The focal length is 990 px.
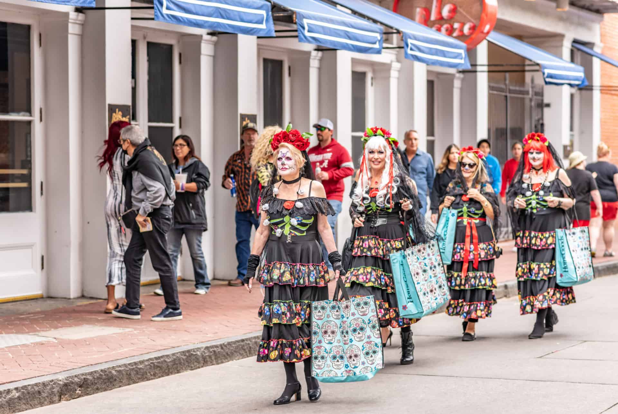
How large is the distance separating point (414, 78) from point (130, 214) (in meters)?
7.61

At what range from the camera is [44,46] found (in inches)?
414

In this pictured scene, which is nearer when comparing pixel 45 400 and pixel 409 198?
pixel 45 400

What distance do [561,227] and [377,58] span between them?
6512 mm

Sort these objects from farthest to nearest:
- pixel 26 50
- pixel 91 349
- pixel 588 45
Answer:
pixel 588 45 → pixel 26 50 → pixel 91 349

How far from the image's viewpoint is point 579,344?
28.9ft

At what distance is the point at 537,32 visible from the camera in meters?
20.8

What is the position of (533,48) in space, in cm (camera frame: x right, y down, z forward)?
(407, -287, 1786)

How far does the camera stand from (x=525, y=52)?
653 inches

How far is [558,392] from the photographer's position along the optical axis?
673 centimetres

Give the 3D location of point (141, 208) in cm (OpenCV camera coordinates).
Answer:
(-156, 1, 918)

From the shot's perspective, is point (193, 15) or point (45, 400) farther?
point (193, 15)

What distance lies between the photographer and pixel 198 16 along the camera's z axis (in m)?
8.57

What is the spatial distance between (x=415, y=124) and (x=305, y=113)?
267 cm

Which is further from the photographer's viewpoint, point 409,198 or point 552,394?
point 409,198

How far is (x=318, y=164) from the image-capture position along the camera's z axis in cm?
1195

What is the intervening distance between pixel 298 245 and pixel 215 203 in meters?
5.94

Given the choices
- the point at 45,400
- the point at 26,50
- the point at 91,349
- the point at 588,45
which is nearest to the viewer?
the point at 45,400

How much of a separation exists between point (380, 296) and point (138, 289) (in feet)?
9.00

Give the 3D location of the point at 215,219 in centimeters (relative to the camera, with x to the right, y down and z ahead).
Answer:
(-119, 16, 1257)

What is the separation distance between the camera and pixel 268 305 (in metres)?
6.71

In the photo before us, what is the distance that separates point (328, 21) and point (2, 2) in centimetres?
330

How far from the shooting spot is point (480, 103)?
60.1 feet
